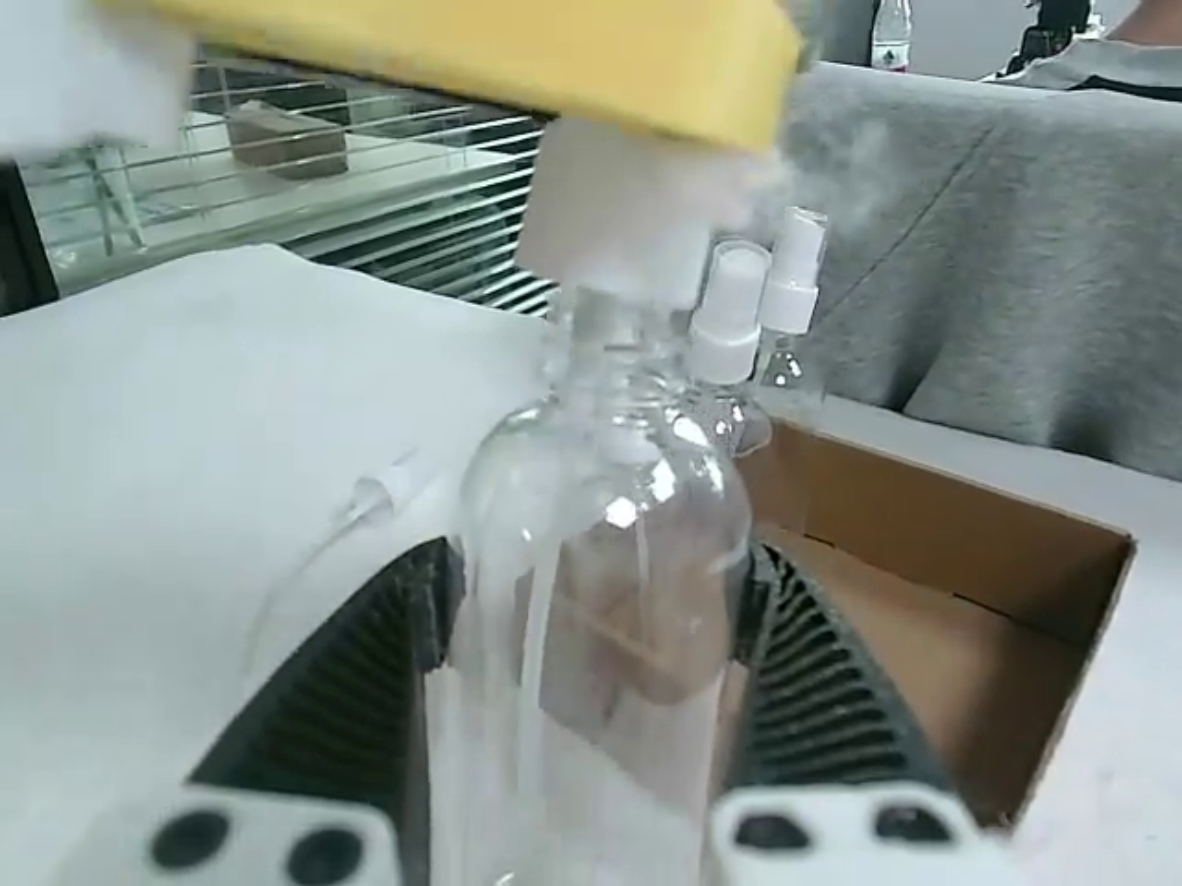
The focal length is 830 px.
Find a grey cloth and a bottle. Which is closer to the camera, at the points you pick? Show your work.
Grey cloth: pixel (1003, 275), depth ≈ 39.9 cm
Bottle: pixel (724, 327), depth ≈ 26.1 cm
Depths: 26.1 < 39.9
Closer: bottle
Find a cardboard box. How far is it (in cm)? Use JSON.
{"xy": [979, 591], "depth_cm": 31.7}
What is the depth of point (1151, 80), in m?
0.43
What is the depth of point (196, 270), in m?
0.68
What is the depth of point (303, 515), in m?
0.38
